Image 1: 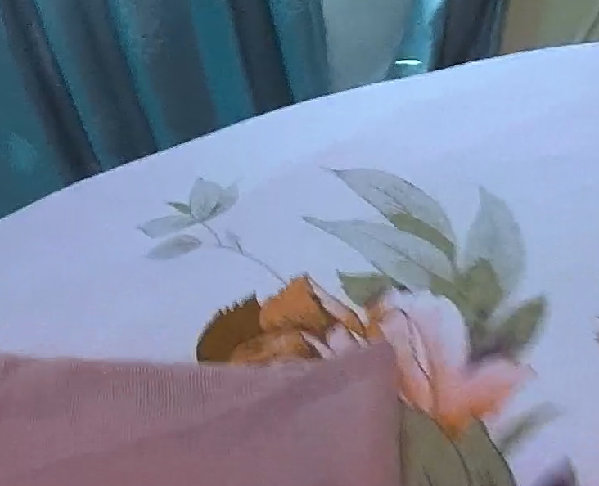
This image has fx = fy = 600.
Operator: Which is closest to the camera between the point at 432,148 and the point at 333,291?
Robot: Looks like the point at 333,291.
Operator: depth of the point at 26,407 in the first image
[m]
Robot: The depth is 0.223m.
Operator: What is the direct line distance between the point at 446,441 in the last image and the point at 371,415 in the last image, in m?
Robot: Approximately 0.024m.
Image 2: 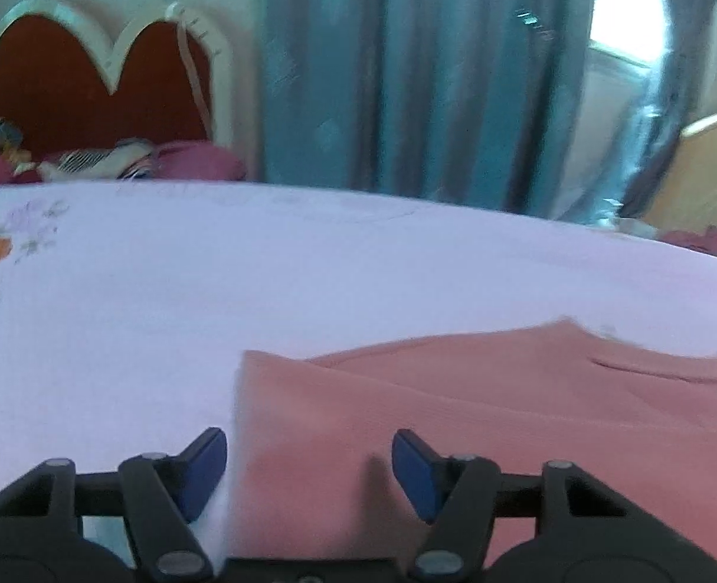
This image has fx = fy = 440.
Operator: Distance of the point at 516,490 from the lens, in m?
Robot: The camera is 0.092m from the point at 516,490.
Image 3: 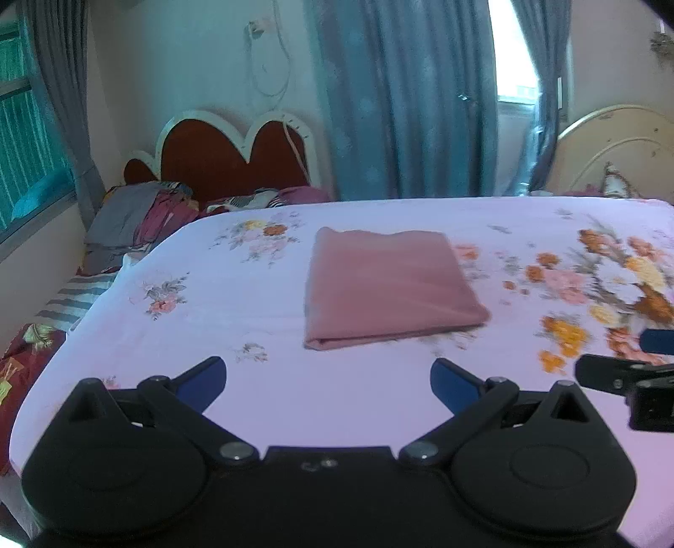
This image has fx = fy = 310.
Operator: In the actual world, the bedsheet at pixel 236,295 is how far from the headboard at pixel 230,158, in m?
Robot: Straight line: 1.381m.
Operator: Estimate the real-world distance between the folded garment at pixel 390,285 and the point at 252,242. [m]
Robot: Around 0.363m.
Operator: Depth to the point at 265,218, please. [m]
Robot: The depth is 0.806m.
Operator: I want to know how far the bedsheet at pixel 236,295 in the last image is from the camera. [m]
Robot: Its depth is about 0.531m.
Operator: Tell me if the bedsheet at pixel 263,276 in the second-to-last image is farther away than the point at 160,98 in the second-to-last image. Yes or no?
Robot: no
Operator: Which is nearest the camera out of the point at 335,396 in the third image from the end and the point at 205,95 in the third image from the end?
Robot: The point at 335,396 in the third image from the end is closer to the camera.
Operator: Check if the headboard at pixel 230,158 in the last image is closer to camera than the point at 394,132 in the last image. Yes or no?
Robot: no
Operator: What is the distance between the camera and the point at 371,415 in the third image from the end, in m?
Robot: Approximately 0.175m.
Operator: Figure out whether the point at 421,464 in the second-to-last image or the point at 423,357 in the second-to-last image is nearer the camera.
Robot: Going with the point at 421,464 in the second-to-last image.
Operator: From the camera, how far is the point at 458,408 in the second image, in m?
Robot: Approximately 0.197m.
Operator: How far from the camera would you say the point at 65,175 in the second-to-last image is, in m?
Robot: About 0.879m from the camera.
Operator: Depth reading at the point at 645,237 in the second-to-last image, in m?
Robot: 1.055m from the camera.
